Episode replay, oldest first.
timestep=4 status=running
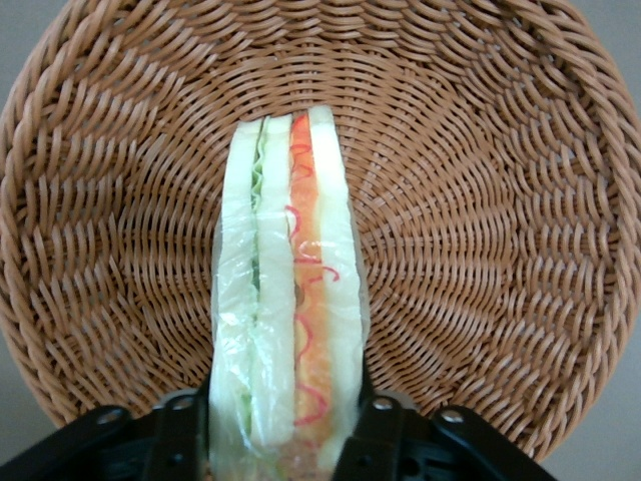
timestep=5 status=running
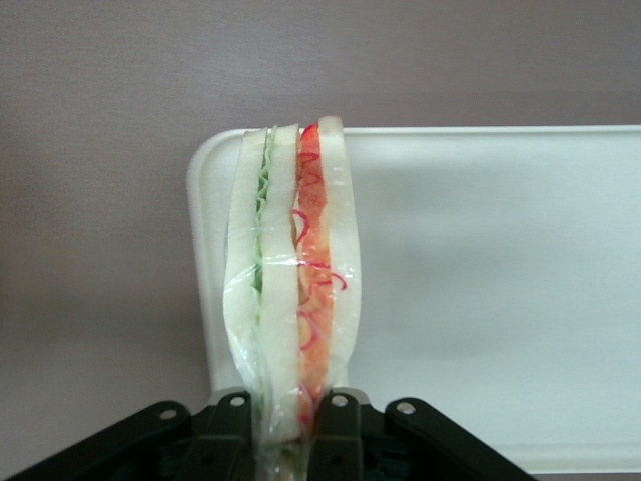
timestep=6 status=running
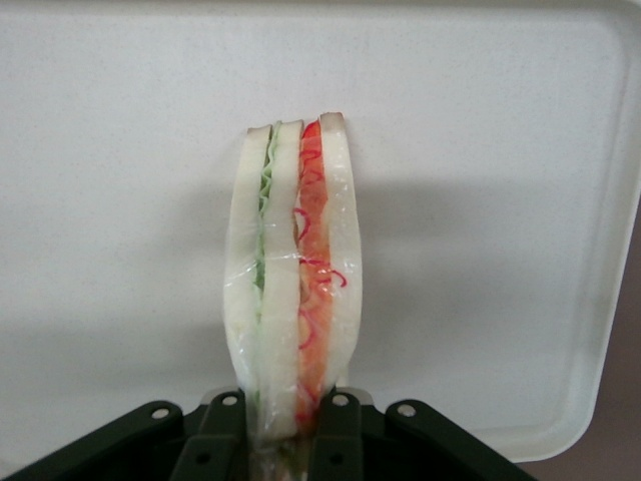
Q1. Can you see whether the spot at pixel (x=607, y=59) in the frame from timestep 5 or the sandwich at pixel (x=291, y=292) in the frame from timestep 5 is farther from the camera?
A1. The farther one is the spot at pixel (x=607, y=59) in the frame from timestep 5.

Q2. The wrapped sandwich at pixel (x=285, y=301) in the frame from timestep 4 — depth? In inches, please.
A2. Approximately 5.1 inches.

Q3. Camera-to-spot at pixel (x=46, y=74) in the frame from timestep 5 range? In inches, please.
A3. I'd estimate 9.0 inches.

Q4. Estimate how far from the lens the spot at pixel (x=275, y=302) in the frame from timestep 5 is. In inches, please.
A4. Around 4.9 inches.

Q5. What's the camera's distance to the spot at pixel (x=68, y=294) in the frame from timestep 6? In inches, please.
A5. Around 7.9 inches.

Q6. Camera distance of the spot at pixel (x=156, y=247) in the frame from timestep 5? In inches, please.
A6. Around 10.2 inches.

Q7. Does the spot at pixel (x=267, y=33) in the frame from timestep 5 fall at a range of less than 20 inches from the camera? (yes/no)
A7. yes

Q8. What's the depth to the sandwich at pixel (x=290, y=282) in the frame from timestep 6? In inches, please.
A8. Depth: 4.9 inches.

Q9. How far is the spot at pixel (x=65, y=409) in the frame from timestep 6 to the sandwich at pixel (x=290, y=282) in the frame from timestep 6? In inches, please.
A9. About 7.3 inches, straight-line.

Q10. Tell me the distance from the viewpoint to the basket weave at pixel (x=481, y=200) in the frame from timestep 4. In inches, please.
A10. Roughly 8.4 inches.

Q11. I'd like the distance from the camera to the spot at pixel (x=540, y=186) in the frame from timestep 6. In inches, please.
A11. Its depth is about 8.2 inches.

